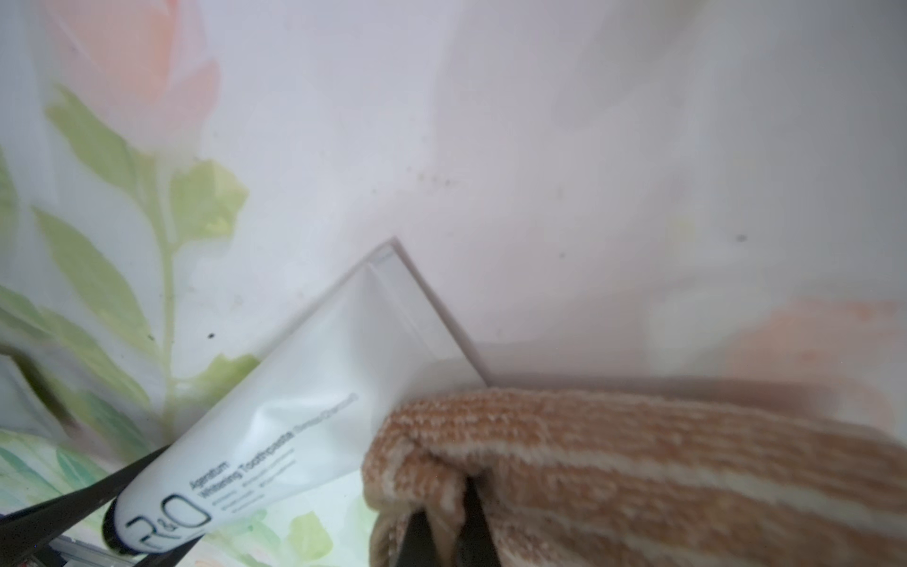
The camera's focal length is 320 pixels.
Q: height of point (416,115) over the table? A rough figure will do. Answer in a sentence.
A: It's 0 centimeters up.
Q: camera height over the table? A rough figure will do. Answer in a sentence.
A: It's 6 centimeters up.
